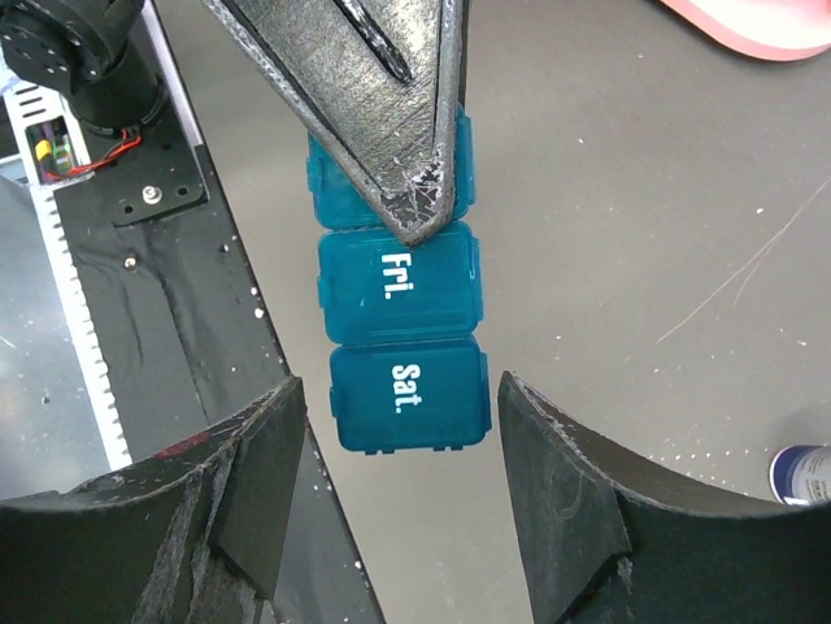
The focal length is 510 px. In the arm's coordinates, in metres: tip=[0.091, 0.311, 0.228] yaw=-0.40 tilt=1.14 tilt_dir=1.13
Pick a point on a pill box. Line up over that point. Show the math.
Pill box: pixel (417, 395)
Spot straight below the gripper: (402, 385)
Offset right in the picture ~ 0.003 m
Offset up in the picture ~ -0.005 m
Picture right, in the arm's axes = (cos(yaw), sin(yaw)) = (cos(-0.40), sin(-0.40)) = (0.921, -0.389)
Picture up, in the arm's axes = (-sin(yaw), cos(yaw)) = (0.389, 0.921)
Move = offset right * picture right + offset up * picture up = 0.003 * (0.921, -0.389) + (-0.005) * (0.389, 0.921) = (0.001, -0.006) m
Goal = tip + move = (0.091, 0.311) + (0.001, -0.006) = (0.092, 0.305) m
Length of the move = sqrt(0.001**2 + (-0.006)**2) = 0.006 m
Lined up before moving (within 0.02 m)? 0.006 < 0.02, so yes
